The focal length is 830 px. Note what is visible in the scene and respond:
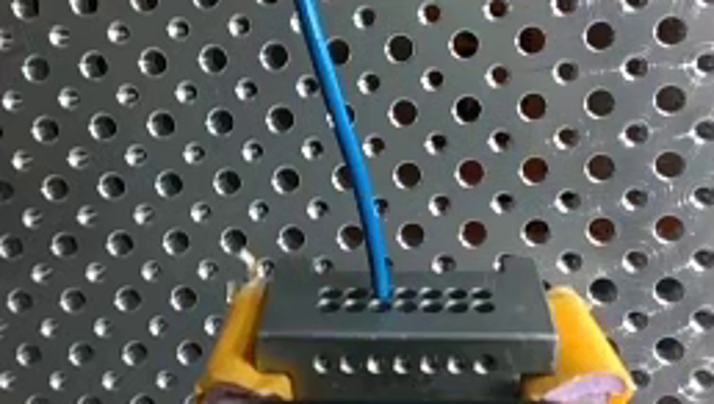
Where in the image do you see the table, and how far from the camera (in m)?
(701, 117), 0.246 m

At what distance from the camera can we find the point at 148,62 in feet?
0.90

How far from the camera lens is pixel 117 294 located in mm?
294

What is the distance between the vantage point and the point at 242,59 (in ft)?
0.87

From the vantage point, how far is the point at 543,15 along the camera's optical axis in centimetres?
24.7

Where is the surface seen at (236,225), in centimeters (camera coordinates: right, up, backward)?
(-4.0, -0.8, -28.0)

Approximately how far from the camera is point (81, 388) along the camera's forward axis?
305 millimetres

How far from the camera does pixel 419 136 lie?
262 mm

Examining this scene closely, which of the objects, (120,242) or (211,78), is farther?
(120,242)

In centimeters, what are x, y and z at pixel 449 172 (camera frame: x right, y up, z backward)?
(2.9, 0.9, -26.3)

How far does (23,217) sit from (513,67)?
0.17 m

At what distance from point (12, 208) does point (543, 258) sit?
0.593 feet

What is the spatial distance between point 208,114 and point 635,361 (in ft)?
0.52

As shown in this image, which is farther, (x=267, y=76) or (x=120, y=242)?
(x=120, y=242)

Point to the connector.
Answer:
(405, 325)

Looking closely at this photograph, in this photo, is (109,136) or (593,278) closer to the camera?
(593,278)

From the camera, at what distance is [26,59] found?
279 millimetres

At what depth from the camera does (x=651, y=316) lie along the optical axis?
263 mm

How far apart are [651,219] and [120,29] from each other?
18.0 cm
